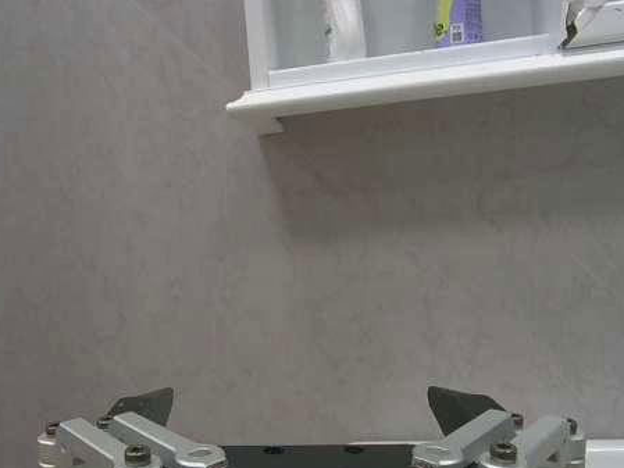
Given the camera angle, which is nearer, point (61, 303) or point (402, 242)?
point (402, 242)

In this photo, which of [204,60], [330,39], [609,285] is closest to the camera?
[330,39]

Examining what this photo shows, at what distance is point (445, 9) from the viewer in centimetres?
53.9

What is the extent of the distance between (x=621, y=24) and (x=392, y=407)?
0.432 metres

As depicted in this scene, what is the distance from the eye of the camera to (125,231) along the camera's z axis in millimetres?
658

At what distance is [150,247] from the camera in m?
0.655

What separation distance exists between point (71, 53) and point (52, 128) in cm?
9.4

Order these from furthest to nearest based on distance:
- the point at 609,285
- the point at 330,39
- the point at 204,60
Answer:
the point at 204,60, the point at 609,285, the point at 330,39

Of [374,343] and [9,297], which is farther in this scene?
[9,297]

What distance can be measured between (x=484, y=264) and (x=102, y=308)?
45.9 cm

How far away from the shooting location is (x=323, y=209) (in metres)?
0.627

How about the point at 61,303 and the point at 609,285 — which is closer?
the point at 609,285

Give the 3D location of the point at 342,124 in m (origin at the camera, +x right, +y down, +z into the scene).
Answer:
(0.033, -0.121, 0.621)

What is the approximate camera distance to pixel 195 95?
64.2 centimetres

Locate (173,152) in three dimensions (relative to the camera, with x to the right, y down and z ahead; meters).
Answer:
(-0.166, -0.097, 0.648)

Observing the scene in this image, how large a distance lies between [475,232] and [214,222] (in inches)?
11.63

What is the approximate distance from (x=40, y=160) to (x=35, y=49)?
136 millimetres

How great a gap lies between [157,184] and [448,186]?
1.101ft

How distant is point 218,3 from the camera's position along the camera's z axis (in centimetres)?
63.6

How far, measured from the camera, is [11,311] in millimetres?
681

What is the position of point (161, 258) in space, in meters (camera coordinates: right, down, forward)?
(-0.183, 0.031, 0.654)

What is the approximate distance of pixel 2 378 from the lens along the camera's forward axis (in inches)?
27.02

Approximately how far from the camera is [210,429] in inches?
25.72
